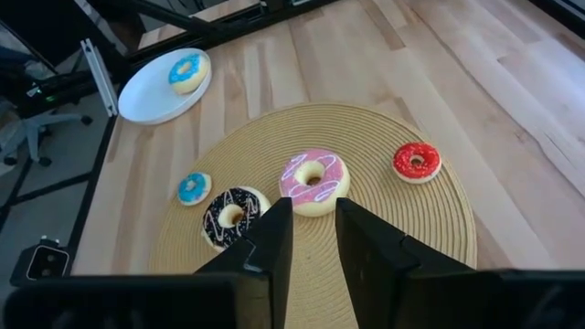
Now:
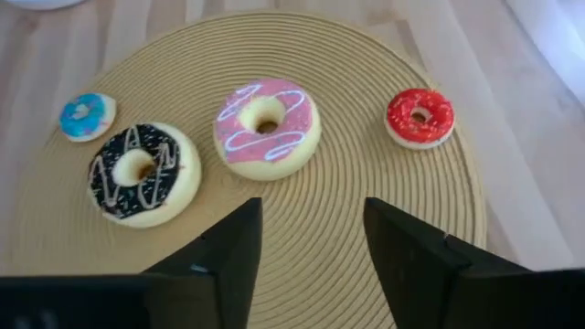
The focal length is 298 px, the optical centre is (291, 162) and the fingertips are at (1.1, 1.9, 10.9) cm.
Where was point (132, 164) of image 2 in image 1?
[229, 213]
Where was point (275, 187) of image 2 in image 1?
[324, 220]
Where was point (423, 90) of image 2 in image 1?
[416, 143]
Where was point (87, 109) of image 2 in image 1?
[194, 183]
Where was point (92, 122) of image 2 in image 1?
[198, 191]
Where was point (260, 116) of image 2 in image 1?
[308, 174]
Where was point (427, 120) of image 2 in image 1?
[422, 163]
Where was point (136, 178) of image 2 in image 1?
[232, 223]
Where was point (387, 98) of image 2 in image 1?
[393, 151]
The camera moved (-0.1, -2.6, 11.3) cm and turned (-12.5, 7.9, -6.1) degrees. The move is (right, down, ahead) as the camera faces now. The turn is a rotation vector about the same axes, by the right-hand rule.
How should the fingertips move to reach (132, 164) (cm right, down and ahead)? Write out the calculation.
Same point in image 1: (229, 213)
Lens distortion: small
Without the rotation = (229, 213) rotated by (12.5, -7.9, 6.1) degrees = (184, 139)
Parallax in x = 184 − 132 = 52 px
Pixels from centre = 184 − 291 = -107 px
Depth = (focal length × move right − pixels from centre × move ahead) ÷ parallax = (298 × (-0.1) − (-107) × 11.3) ÷ 52 = (-29.8 − (-1209.1)) ÷ 52 = 1179.3 ÷ 52 = 22.7 cm
Right of the camera = (x − centre x) × depth ÷ focal length = (132 − 291) × 22.7 ÷ 298 = -12.1 cm
Down from the camera = (y − centre y) × depth ÷ focal length = (164 − 162) × 22.7 ÷ 298 = 0.2 cm
Offset = (right, down, depth) − fingertips = (-12.1, 0.2, 22.7) − (1.1, 1.9, 10.9) = (-13.2, -1.7, 11.8) cm
If I closed now, would that point be between the fingertips? no
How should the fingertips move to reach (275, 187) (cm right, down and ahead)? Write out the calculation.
Same point in image 1: (324, 220)
Lens distortion: small
Without the rotation = (324, 220) rotated by (12.5, -7.9, 6.1) degrees = (280, 155)
Parallax in y = 155 − 187 = -32 px
Pixels from centre = 155 − 162 = -7 px
Depth = (focal length × move down − pixels from centre × move ahead) ÷ parallax = (298 × (-2.6) − (-7) × 11.3) ÷ (-32) = (-774.8 − (-79.1)) ÷ (-32) = -695.7 ÷ (-32) = 21.7 cm
Right of the camera = (x − centre x) × depth ÷ focal length = (275 − 291) × 21.7 ÷ 298 = -1.2 cm
Down from the camera = (y − centre y) × depth ÷ focal length = (187 − 162) × 21.7 ÷ 298 = 1.8 cm
Offset = (right, down, depth) − fingertips = (-1.2, 1.8, 21.7) − (1.1, 1.9, 10.9) = (-2.3, -0.1, 10.8) cm
If I closed now, would that point be between the fingertips? no
